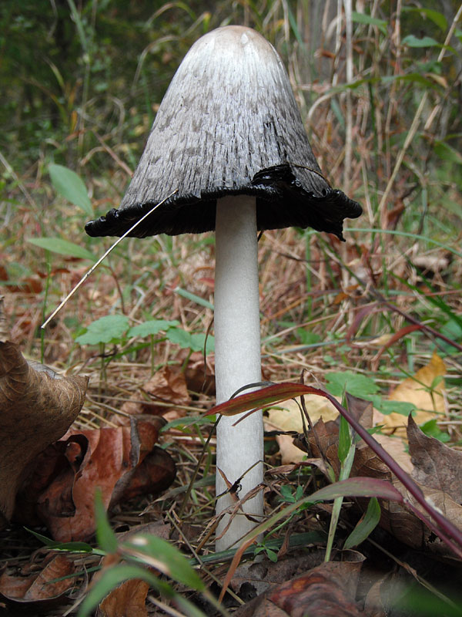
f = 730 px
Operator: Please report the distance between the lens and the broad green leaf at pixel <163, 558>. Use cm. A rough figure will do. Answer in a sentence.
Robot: The range from the camera to the broad green leaf at pixel <163, 558> is 17 centimeters.
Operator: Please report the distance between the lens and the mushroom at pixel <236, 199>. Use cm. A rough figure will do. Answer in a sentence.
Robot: The range from the camera to the mushroom at pixel <236, 199> is 27 centimeters.
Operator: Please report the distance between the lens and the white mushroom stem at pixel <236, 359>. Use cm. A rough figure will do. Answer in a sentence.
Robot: The range from the camera to the white mushroom stem at pixel <236, 359> is 27 centimeters.
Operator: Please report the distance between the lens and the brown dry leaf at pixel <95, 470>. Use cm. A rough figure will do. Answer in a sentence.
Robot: The range from the camera to the brown dry leaf at pixel <95, 470> is 29 centimeters.
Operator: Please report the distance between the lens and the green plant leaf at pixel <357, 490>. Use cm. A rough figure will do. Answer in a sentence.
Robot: The range from the camera to the green plant leaf at pixel <357, 490> is 20 centimeters.
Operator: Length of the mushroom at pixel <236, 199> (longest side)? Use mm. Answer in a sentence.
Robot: The maximum extent of the mushroom at pixel <236, 199> is roughly 181 millimeters.
